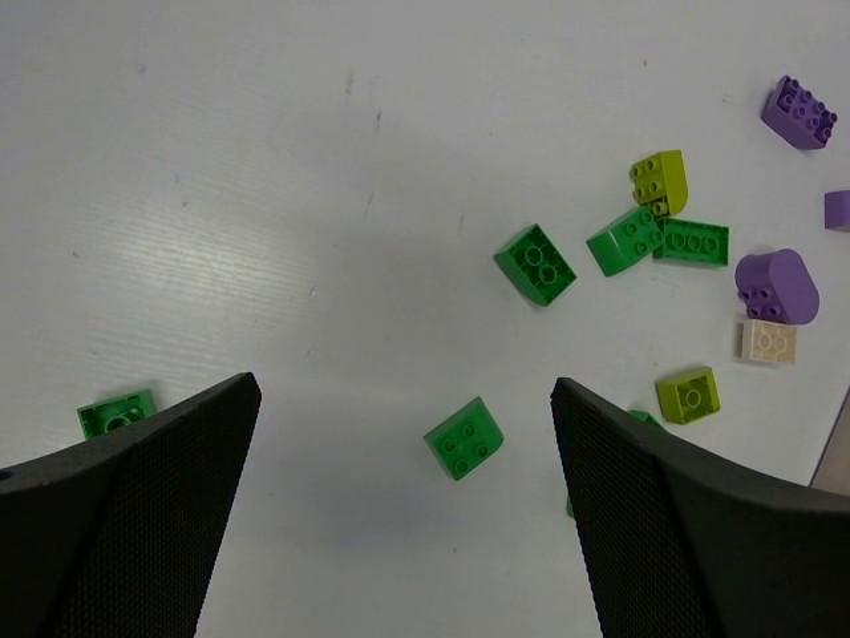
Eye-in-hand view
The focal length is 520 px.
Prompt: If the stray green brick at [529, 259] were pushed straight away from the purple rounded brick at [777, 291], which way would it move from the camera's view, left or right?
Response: Left.

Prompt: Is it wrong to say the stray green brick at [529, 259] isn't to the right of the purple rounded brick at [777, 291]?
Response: No.

